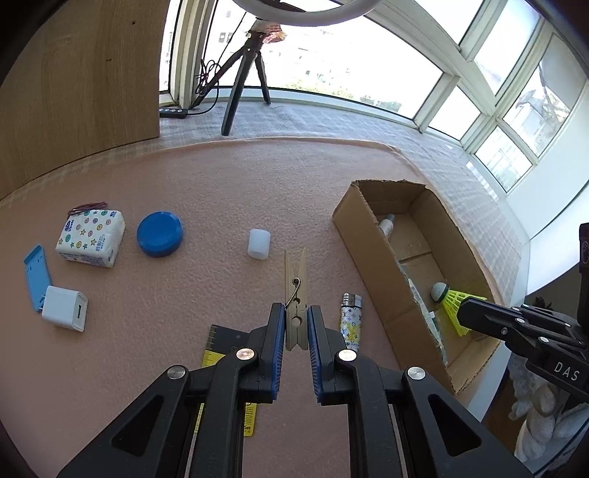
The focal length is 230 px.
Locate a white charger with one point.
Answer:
(64,308)

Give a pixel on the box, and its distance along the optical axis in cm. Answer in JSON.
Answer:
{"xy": [368, 250], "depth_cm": 23.2}

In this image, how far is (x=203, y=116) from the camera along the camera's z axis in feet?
1.149

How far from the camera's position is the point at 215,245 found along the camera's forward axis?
0.724 feet

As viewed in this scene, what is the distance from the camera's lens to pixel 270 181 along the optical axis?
294 mm

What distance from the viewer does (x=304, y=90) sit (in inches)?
19.93

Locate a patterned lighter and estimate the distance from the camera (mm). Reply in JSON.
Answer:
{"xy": [351, 324], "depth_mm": 212}

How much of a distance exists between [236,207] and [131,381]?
213mm

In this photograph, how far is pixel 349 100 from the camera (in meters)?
0.590

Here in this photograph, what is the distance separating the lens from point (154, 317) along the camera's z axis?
16.5cm

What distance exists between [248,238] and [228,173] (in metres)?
0.107

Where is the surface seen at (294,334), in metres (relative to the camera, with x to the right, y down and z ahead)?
(-0.001, 0.044, 0.114)

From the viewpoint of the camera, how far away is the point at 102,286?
6.20 inches

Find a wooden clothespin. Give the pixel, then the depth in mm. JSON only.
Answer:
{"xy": [294, 283], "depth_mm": 129}

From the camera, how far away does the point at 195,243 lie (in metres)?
0.215

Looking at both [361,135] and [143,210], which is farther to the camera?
[361,135]

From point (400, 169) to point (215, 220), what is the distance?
0.416 m

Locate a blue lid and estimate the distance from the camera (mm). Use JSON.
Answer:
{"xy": [159, 233], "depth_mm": 194}

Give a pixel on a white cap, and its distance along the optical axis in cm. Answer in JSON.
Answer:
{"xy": [258, 244], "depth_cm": 22.4}

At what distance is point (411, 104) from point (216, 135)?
805mm

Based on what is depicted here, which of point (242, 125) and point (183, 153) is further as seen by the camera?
point (242, 125)

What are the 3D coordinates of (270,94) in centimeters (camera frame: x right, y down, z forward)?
(-6.2, -37.6, 44.7)

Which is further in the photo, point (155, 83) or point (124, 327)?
point (155, 83)
